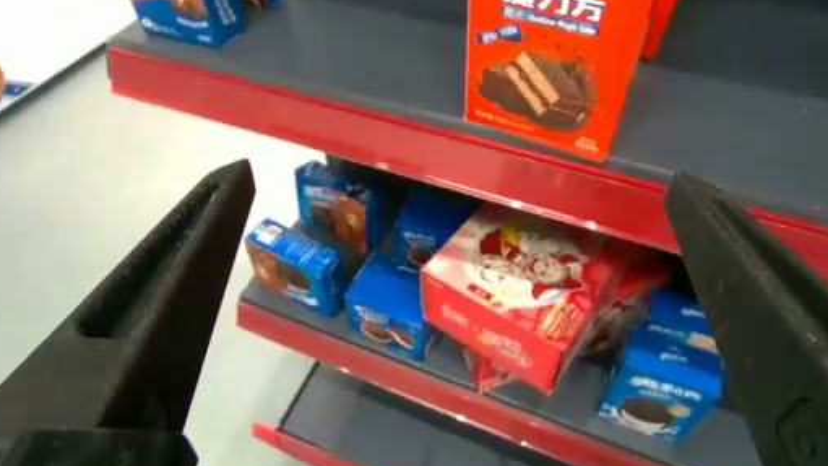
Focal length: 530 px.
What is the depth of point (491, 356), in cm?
52.5
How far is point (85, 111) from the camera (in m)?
2.155
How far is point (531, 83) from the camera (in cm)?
32.2
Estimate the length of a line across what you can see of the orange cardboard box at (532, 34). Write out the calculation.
Real size: about 10.0 cm
Edges: (468, 32), (643, 38)
Apparent size = sqrt((643 - 468)^2 + (38 - 32)^2) = 175 px
